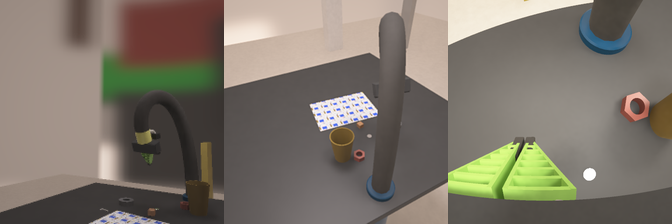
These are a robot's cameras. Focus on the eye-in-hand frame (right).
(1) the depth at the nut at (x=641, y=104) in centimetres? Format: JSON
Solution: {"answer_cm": 26.3}
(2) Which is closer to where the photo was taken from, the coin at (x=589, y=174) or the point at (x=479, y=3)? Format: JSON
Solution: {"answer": "coin at (x=589, y=174)"}
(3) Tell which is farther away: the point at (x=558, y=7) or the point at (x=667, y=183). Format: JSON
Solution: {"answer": "point at (x=558, y=7)"}
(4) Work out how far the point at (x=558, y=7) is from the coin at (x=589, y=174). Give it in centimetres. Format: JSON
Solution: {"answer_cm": 139.9}
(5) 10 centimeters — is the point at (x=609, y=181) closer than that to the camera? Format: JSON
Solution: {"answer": false}
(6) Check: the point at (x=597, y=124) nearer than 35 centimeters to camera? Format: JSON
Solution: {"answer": true}
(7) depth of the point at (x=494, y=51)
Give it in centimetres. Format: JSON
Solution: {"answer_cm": 28.9}
